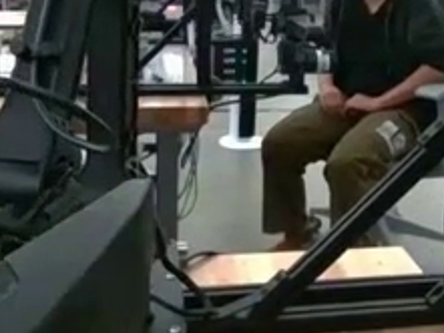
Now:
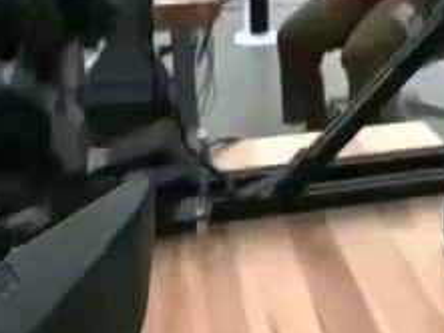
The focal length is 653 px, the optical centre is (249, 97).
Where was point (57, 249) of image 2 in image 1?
on the gripper
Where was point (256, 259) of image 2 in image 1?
out of view
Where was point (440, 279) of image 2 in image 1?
out of view
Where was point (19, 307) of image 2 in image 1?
on the gripper
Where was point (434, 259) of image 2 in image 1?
out of view
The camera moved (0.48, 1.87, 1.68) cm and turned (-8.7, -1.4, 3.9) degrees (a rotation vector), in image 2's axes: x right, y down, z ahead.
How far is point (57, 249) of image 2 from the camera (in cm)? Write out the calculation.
Match in image 1: it moves with the camera, so can't triangulate
Depth ≈ 7.7 cm
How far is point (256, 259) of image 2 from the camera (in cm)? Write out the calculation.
Match in image 1: out of view, so can't triangulate
Depth ≈ 60.0 cm
